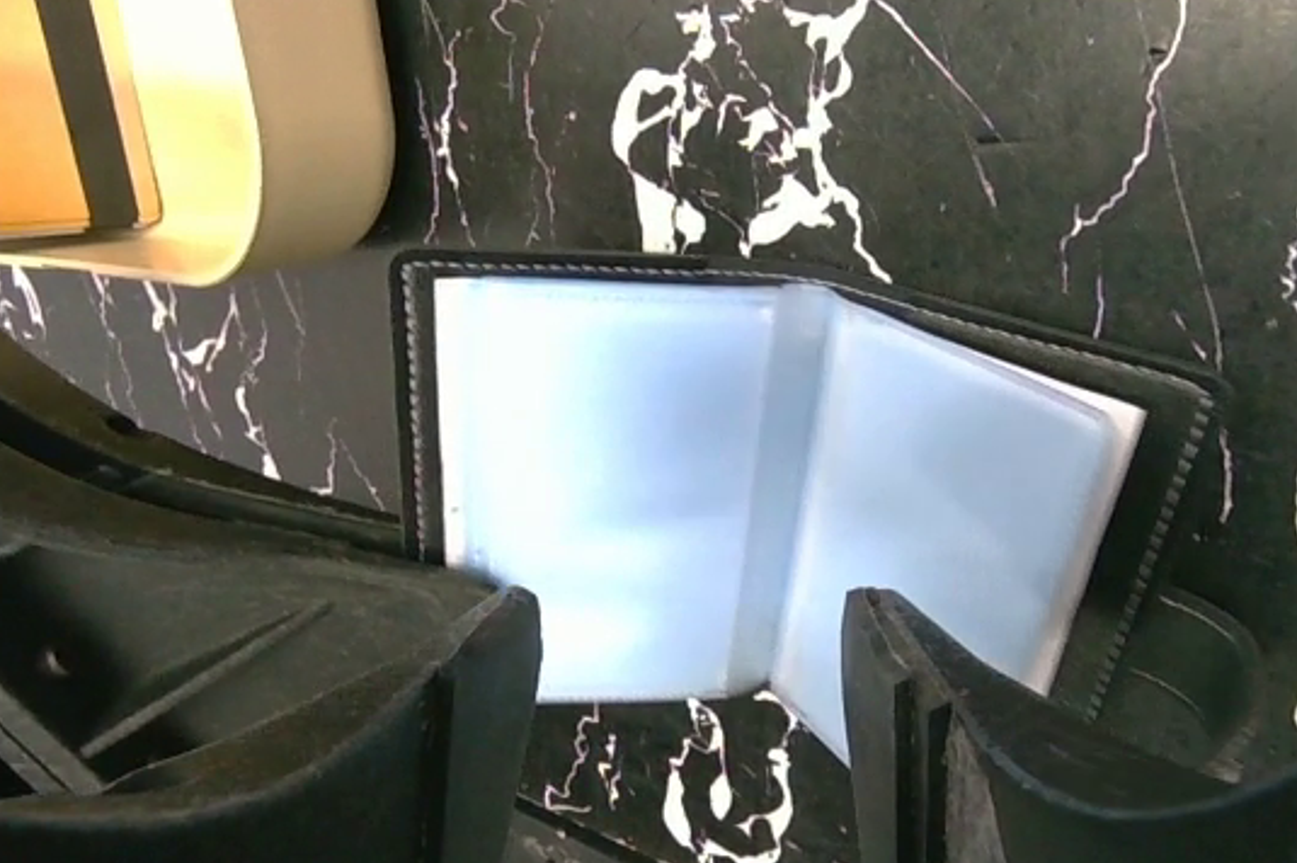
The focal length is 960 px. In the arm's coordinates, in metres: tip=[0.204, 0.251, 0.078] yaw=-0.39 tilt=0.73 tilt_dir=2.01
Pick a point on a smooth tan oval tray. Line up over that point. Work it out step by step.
Smooth tan oval tray: at (246, 8)
Where the gripper would land: (840, 493)
Error right in the image ≈ -0.119 m
Error up in the image ≈ 0.087 m
Image right, in the arm's axes = (cos(yaw), sin(yaw)) = (cos(-0.39), sin(-0.39)) = (0.925, -0.380)
Image up, in the arm's axes = (-sin(yaw), cos(yaw)) = (0.380, 0.925)
Move = error right · image right + error up · image up = -0.119 · (0.925, -0.380) + 0.087 · (0.380, 0.925) = (-0.077, 0.126) m
Target = tip + move = (0.204, 0.251) + (-0.077, 0.126) = (0.127, 0.377) m
Distance to move = √((-0.077)² + 0.126²) = 0.148 m
Already lined up (within 0.02 m)? 0.148 ≥ 0.02, so no
